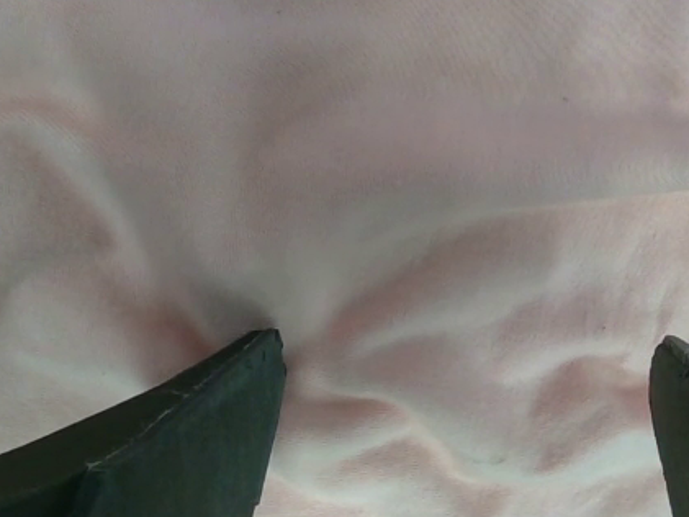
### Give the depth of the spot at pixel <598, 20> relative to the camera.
14.6 cm

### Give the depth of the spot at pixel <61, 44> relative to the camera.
12.9 cm

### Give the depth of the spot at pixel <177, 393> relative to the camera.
11.3 cm

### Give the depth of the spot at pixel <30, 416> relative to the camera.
15.2 cm

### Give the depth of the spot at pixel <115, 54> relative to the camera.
13.1 cm

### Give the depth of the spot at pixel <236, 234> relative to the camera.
14.7 cm

